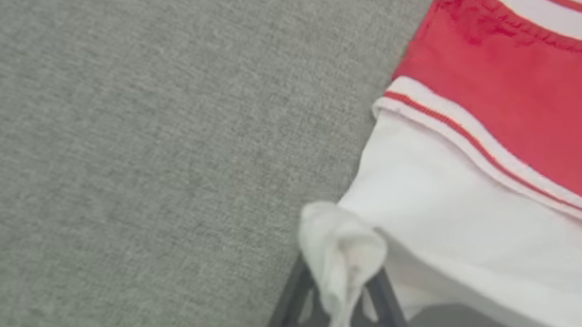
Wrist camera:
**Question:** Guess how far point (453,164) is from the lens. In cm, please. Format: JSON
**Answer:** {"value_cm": 17.1}

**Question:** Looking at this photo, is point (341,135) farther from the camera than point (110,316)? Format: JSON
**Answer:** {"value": true}

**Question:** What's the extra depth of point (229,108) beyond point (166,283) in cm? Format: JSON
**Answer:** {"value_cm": 2.6}

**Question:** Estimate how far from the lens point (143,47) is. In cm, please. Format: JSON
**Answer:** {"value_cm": 17.6}

